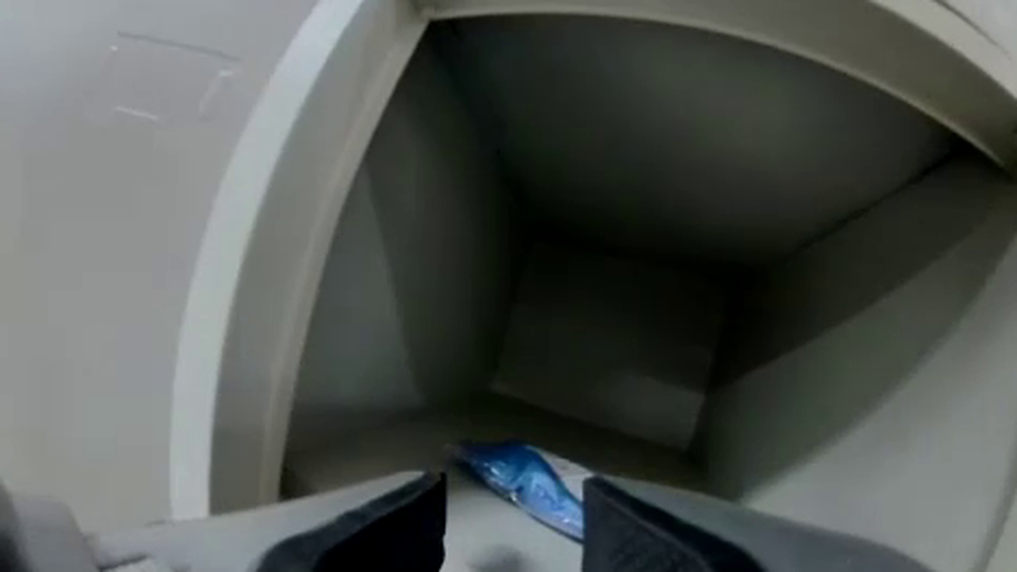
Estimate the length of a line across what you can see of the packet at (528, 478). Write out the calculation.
Real size: about 3.0 cm
Edge pixels: (512, 503), (544, 455)
Size in pixels = sqrt((544 - 512)^2 + (503 - 455)^2) = 58 px
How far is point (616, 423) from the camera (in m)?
0.428
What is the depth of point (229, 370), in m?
0.083
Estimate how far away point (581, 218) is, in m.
0.357
